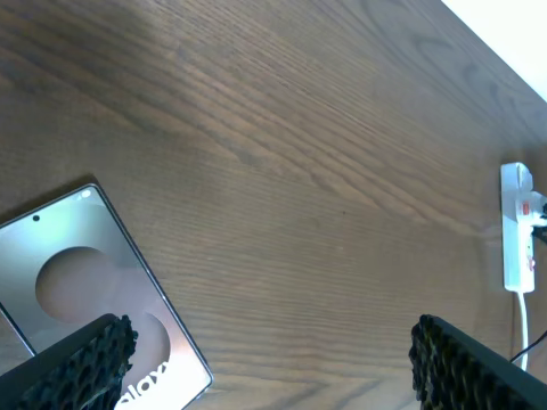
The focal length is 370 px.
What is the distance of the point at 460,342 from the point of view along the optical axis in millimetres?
77

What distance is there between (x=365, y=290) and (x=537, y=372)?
45.7cm

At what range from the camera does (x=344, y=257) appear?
1.212 feet

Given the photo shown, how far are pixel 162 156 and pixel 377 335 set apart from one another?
0.28 metres

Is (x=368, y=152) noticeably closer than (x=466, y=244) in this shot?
Yes

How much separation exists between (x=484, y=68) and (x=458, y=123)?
0.16 meters

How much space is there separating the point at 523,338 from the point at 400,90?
1.446 ft

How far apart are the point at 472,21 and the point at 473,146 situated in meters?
0.21

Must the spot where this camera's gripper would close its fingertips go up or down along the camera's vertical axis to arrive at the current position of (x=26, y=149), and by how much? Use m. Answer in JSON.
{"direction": "up", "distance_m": 0.067}

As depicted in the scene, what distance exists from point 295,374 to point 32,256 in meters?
0.22

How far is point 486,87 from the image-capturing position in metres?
0.62

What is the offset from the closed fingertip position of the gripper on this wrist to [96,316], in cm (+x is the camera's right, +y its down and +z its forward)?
(-11.0, 3.6, 13.5)

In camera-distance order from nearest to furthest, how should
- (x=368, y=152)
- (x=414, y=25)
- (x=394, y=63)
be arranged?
(x=368, y=152)
(x=394, y=63)
(x=414, y=25)

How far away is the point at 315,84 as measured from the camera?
0.37 metres

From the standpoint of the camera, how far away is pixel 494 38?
0.62m

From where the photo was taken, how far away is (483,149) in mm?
585

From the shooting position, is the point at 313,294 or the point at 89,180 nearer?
the point at 89,180

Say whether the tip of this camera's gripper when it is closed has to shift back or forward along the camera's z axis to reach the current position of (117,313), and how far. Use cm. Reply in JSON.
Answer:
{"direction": "forward", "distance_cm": 14.1}

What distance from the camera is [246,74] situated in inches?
12.73

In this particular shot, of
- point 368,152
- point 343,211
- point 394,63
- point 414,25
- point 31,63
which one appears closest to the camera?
point 31,63

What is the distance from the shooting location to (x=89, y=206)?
0.23 metres

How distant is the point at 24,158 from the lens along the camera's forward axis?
21.9 cm

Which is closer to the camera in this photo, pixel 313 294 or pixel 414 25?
pixel 313 294

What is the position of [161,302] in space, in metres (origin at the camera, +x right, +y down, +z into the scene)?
(-0.078, 0.067, 0.255)

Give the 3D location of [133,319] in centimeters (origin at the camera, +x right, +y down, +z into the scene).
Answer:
(-9.1, 7.4, 23.9)

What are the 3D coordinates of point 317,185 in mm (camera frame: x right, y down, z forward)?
(42, -19, 359)

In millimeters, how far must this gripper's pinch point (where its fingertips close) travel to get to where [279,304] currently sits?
228
